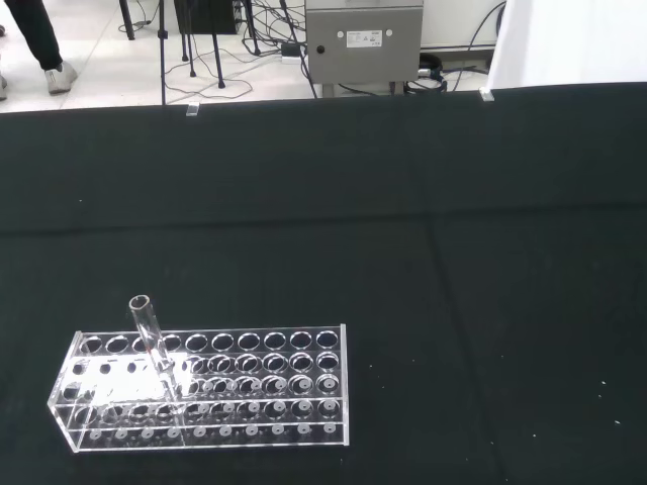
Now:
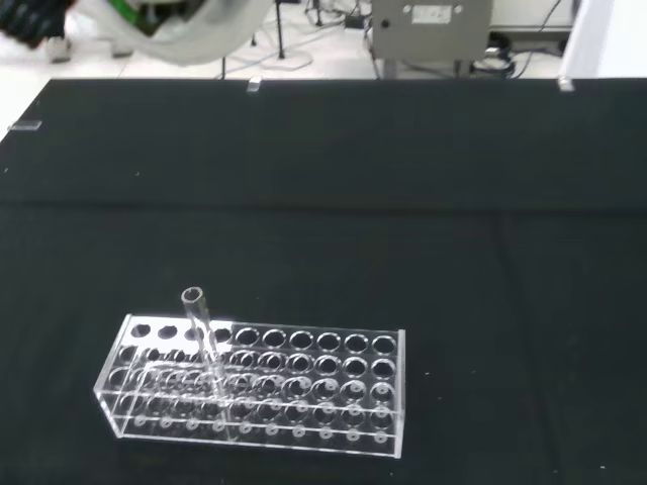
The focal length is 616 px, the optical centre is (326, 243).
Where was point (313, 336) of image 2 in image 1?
[260, 337]
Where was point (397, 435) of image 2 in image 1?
[344, 422]
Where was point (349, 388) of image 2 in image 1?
[298, 384]
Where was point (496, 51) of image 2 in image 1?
[428, 71]
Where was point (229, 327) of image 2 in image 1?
[179, 336]
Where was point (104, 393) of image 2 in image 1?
[58, 407]
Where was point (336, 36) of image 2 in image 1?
[273, 64]
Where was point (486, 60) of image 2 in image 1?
[419, 80]
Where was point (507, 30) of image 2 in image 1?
[437, 51]
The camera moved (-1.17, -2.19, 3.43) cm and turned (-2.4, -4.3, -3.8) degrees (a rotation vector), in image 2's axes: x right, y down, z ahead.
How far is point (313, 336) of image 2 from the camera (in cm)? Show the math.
Same point in image 1: (260, 337)
Lens distortion: small
Without the rotation = (260, 337) rotated by (2.4, 4.3, 3.8) degrees = (302, 307)
Parallax in y = 307 − 336 = -29 px
Pixels from centre = 307 − 243 = 64 px
Depth = (focal length × move down − pixels from centre × move ahead) ÷ parallax = (616 × (-2.19) − 64 × 3.43) ÷ (-29) = (-1349.04 − 219.52) ÷ (-29) = -1568.56 ÷ (-29) = 54.1 cm
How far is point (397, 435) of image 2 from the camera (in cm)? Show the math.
Same point in image 1: (344, 422)
Lens distortion: small
Without the rotation = (344, 422) rotated by (2.4, 4.3, 3.8) degrees = (379, 397)
Parallax in y = 397 − 435 = -38 px
Pixels from centre = 397 − 243 = 154 px
Depth = (focal length × move down − pixels from centre × move ahead) ÷ parallax = (616 × (-2.19) − 154 × 3.43) ÷ (-38) = (-1349.04 − 528.22) ÷ (-38) = -1877.26 ÷ (-38) = 49.4 cm
